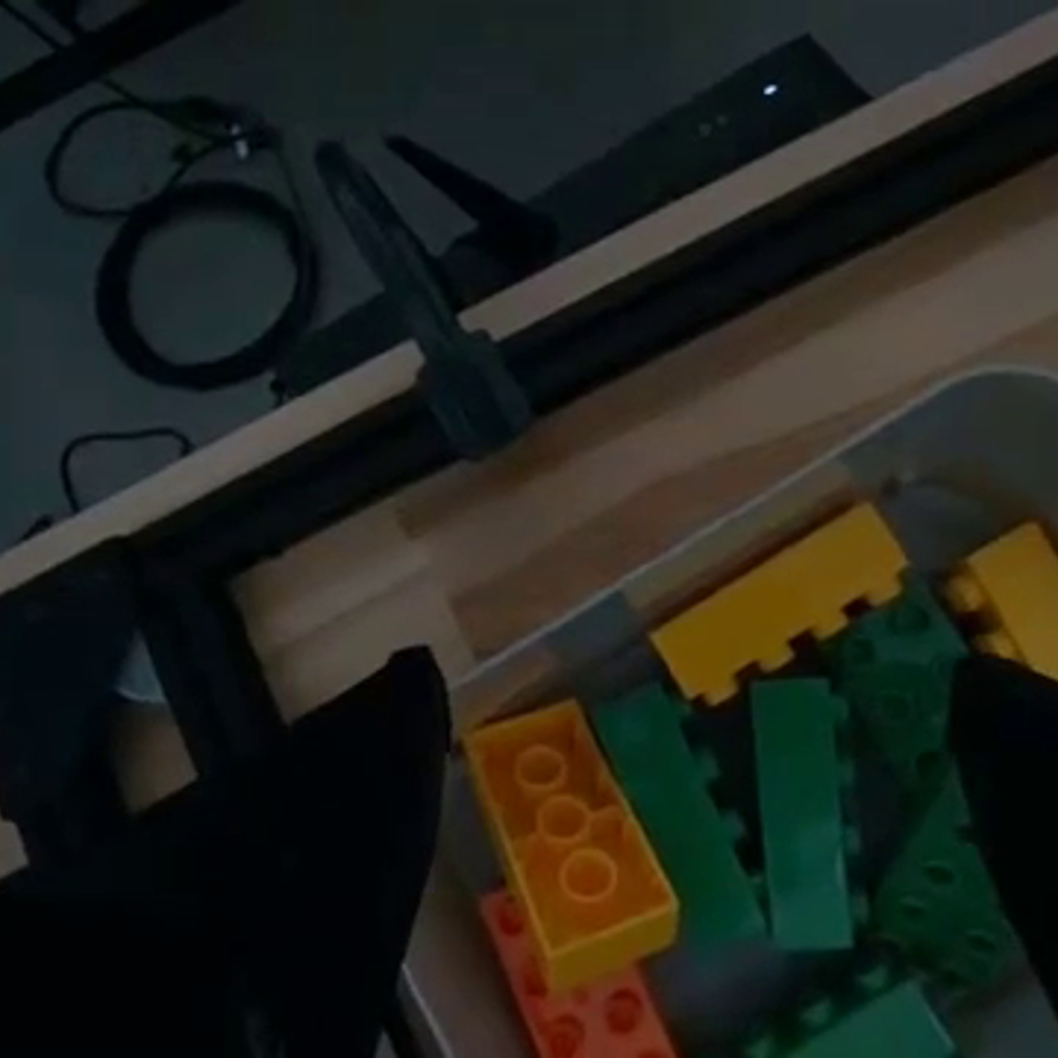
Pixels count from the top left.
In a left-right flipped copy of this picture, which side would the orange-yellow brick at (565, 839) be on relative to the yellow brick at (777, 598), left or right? right
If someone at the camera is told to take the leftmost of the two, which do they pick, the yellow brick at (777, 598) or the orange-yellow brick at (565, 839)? the orange-yellow brick
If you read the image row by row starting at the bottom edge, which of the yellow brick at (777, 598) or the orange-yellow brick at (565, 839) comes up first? the orange-yellow brick
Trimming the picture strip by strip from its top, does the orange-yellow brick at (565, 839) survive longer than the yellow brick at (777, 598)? yes
